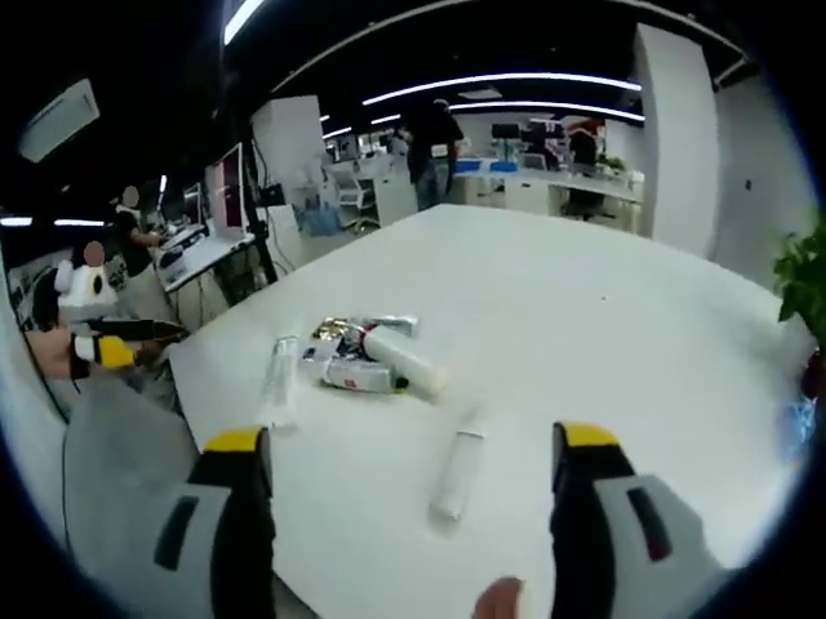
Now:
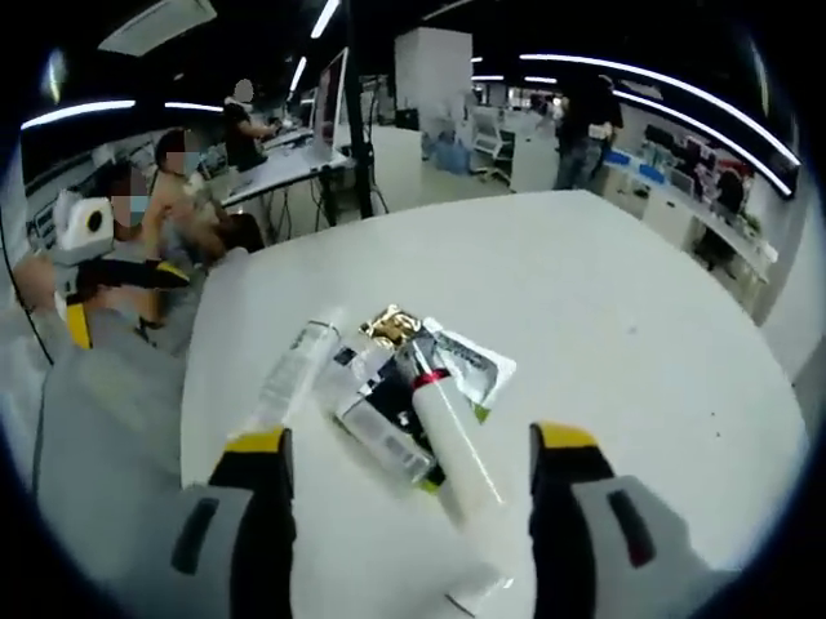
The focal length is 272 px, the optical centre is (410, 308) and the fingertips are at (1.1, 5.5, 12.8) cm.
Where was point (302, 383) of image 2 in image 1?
[291, 369]
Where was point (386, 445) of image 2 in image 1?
[361, 369]
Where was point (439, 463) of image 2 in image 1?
[397, 370]
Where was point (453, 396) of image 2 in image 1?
[388, 332]
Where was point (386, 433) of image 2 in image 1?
[358, 365]
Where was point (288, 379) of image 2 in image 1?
[281, 370]
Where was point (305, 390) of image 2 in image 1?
[294, 373]
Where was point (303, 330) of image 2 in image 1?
[275, 345]
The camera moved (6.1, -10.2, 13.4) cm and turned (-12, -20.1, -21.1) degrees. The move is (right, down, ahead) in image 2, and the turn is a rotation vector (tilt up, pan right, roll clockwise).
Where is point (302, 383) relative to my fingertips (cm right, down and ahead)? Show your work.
In image 1: (291, 369)
Lens distortion: small
With the camera's turn undone = (291, 369) rotated by (12, 20.1, 21.1) degrees = (390, 283)
Shift in y = 283 - 383 = -100 px
Pixels from centre = 283 - 308 = -25 px
Depth = (focal length * move down - pixels from centre * move ahead) / shift = (272 * (-10.2) - (-25) * 13.4) / (-100) = (-2774.4 - (-335)) / (-100) = -2439.4 / (-100) = 24.4 cm
Right of the camera: about -10.6 cm
Down from the camera: about 7.3 cm
From the fingertips = (right, down, depth) - fingertips = (-10.6, 7.3, 24.4) - (1.1, 5.5, 12.8) = (-11.7, 1.8, 11.6) cm
Between the fingers? no
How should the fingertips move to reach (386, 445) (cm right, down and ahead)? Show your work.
In image 1: (361, 369)
Lens distortion: too large to triangulate
Estimated depth: about 18.5 cm
Right of the camera: about -1.8 cm
Down from the camera: about 10.3 cm
From the fingertips = (right, down, depth) - fingertips = (-1.8, 10.3, 18.5) - (1.1, 5.5, 12.8) = (-2.9, 4.8, 5.7) cm
Between the fingers? no
